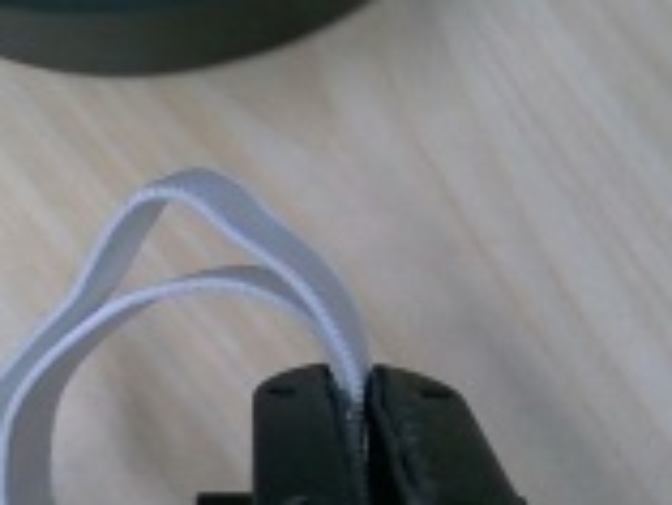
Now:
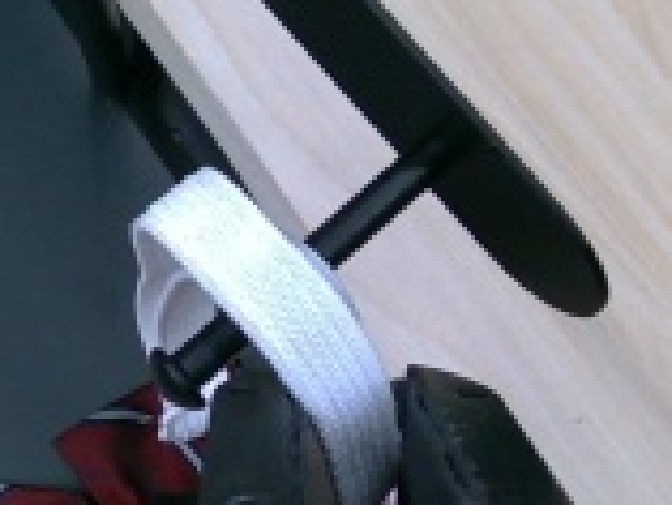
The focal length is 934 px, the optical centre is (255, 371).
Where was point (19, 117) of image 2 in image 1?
out of view
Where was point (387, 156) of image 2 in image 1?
out of view
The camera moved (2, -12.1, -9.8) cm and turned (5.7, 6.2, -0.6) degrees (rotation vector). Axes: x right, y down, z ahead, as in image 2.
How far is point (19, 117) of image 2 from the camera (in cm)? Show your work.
Match in image 1: out of view, so can't triangulate
Estimated depth ≈ 28.8 cm
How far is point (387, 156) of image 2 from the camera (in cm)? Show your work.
Match in image 1: out of view, so can't triangulate
Estimated depth ≈ 29.7 cm
